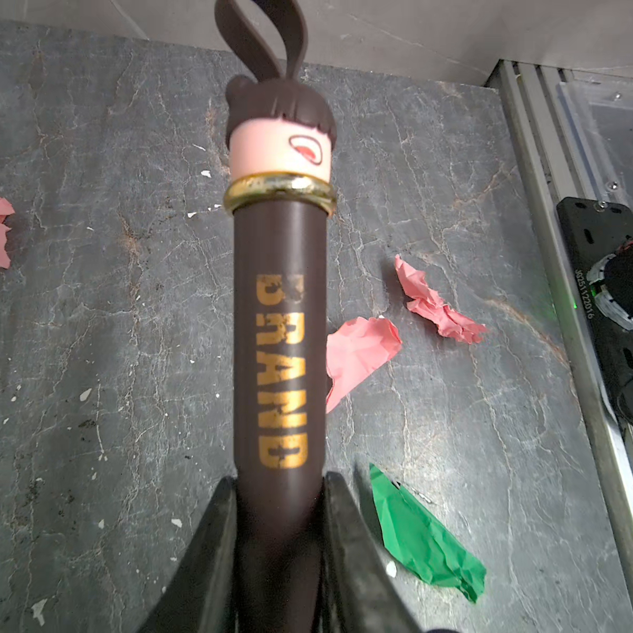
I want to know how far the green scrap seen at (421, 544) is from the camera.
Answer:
It's 21.0 cm away.
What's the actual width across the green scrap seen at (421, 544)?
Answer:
3.3 cm wide.
